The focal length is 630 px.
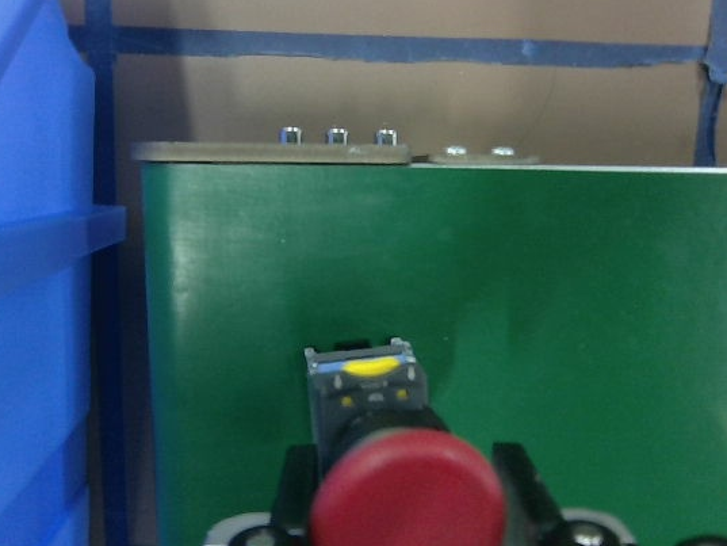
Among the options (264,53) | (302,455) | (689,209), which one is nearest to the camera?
(302,455)

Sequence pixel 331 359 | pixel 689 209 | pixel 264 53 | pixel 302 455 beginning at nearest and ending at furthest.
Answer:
pixel 302 455 < pixel 331 359 < pixel 689 209 < pixel 264 53

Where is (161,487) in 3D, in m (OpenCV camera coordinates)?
(-0.063, 0.067, 0.196)

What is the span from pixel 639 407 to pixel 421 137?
12.7cm

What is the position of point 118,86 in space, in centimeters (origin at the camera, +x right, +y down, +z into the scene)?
(-9.5, -7.2, 24.0)

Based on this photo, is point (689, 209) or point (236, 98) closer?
point (689, 209)

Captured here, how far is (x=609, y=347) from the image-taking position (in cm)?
19.9

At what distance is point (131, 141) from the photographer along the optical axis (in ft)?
0.801

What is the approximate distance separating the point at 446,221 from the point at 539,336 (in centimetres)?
4.7

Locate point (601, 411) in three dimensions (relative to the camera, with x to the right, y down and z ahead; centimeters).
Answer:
(7.6, 4.4, 20.3)

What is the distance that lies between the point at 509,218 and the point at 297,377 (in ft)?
0.263

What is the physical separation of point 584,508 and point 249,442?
0.361ft

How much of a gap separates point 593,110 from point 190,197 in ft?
0.553

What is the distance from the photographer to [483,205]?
0.615 ft

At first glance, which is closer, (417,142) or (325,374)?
(325,374)

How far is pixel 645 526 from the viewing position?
210 millimetres

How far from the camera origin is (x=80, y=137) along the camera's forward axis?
0.724ft

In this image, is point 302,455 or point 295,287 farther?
point 295,287

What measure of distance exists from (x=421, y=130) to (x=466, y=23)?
4.5cm

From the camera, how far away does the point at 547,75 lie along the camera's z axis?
25.2cm

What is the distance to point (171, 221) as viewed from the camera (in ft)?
0.593

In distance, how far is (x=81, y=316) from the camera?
235mm

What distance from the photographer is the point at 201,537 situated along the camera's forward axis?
0.647 ft
